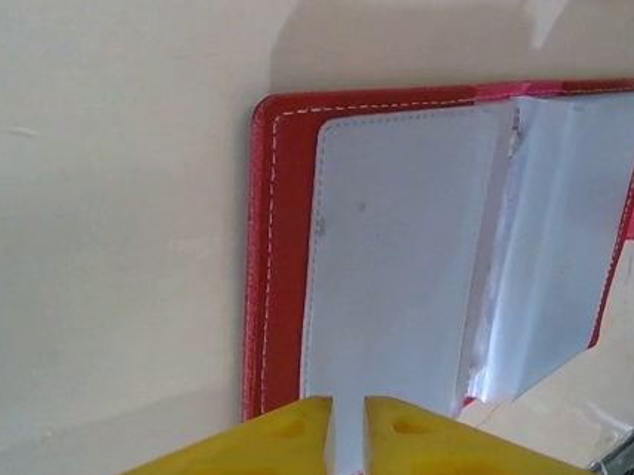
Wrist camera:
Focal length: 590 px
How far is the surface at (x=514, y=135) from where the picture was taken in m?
0.14 meters
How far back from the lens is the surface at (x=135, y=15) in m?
0.09 meters
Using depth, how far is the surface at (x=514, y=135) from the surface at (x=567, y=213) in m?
0.04 meters
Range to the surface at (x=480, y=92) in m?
0.14 meters
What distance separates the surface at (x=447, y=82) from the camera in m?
0.13 meters
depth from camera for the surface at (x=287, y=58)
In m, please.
0.11 meters
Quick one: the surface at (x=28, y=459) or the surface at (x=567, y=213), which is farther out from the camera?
the surface at (x=567, y=213)
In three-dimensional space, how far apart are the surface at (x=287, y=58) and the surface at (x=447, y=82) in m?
0.05 meters
